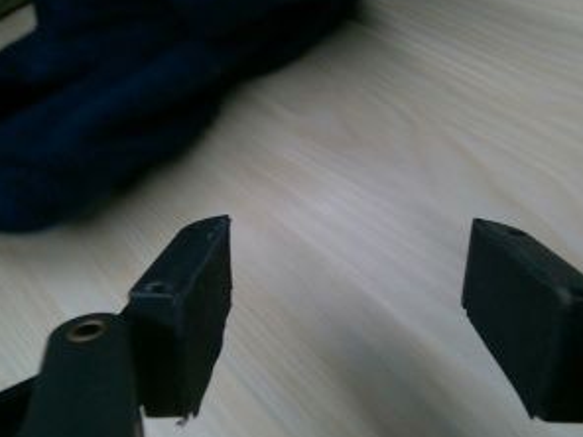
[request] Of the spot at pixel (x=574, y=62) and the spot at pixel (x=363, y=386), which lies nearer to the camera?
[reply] spot at pixel (x=363, y=386)
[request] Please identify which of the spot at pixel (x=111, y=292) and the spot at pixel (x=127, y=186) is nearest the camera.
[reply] spot at pixel (x=111, y=292)
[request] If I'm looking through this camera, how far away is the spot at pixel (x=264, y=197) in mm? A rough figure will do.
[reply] 172
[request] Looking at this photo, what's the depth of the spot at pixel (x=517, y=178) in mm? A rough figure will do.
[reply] 156
